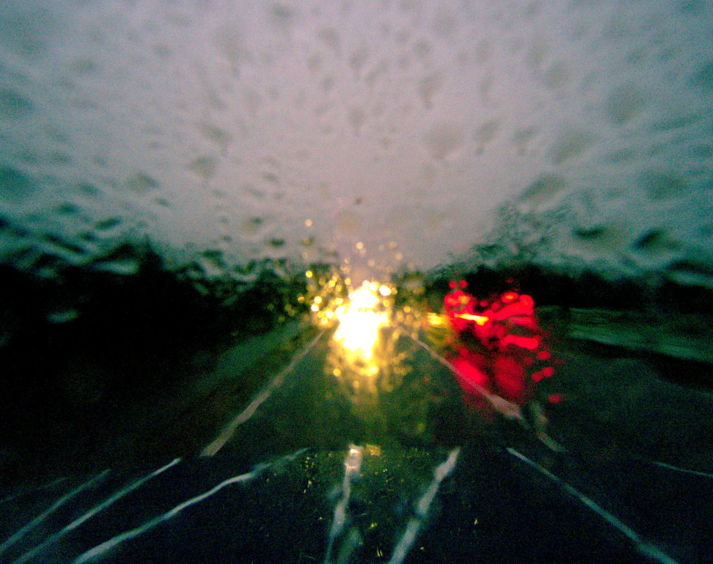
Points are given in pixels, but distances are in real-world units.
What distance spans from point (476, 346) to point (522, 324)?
136 centimetres

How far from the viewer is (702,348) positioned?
43.7ft

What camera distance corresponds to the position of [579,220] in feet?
80.4

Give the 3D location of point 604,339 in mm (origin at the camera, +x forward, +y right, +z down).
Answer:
(15939, 13301, 3108)

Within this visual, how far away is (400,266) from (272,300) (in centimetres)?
5014

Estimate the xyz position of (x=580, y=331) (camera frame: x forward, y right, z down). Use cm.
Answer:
(1921, 1447, 323)

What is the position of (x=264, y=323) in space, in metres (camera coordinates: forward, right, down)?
(18.82, -5.81, 2.67)

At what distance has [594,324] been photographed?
23780mm

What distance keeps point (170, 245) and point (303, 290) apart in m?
58.4

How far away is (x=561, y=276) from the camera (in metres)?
24.1

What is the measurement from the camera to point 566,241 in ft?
82.1

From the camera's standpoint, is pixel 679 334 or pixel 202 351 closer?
pixel 202 351

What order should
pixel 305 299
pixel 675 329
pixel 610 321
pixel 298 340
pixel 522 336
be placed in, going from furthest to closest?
pixel 305 299 → pixel 610 321 → pixel 675 329 → pixel 298 340 → pixel 522 336

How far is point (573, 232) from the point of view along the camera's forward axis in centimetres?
2544

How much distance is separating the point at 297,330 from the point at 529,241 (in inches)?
820

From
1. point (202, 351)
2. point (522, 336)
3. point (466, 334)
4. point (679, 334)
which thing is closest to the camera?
point (522, 336)

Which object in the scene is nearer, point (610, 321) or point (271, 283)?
point (271, 283)

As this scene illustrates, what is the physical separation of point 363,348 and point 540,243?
22810 millimetres

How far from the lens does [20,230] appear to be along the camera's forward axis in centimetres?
560

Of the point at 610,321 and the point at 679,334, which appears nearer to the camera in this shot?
the point at 679,334

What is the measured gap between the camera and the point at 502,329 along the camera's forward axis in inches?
272

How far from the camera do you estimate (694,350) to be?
12881 millimetres

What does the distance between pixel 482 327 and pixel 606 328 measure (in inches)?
788
